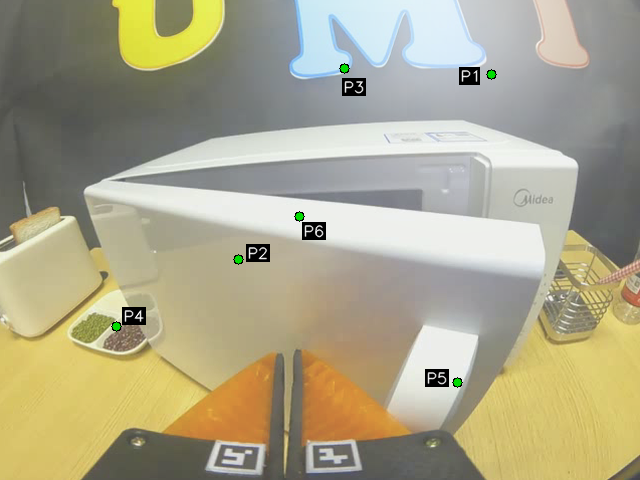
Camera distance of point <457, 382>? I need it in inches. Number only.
3.7
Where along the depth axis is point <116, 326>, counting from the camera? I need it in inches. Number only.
15.3
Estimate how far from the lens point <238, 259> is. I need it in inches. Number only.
5.8
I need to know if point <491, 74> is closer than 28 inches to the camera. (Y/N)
Y
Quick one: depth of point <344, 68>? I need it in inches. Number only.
20.0
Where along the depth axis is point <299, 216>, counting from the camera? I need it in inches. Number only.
5.1
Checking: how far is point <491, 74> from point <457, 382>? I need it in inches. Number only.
22.9
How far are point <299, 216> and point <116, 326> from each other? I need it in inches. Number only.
16.2
